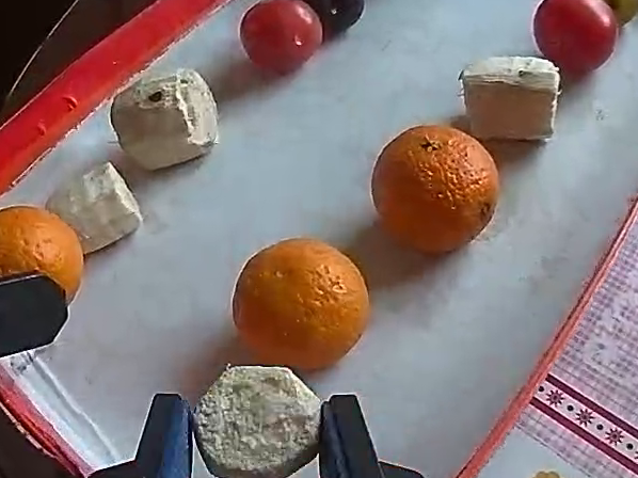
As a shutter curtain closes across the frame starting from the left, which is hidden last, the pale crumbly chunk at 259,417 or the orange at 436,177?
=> The orange.
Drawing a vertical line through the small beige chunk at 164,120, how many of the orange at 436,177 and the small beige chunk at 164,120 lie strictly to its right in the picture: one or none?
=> One.
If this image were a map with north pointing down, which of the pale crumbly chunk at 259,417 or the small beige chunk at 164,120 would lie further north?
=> The pale crumbly chunk.
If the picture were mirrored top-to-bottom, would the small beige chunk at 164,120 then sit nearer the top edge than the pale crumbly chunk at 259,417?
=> No.
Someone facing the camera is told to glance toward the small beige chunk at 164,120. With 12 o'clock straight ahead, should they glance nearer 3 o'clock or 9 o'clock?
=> 3 o'clock.
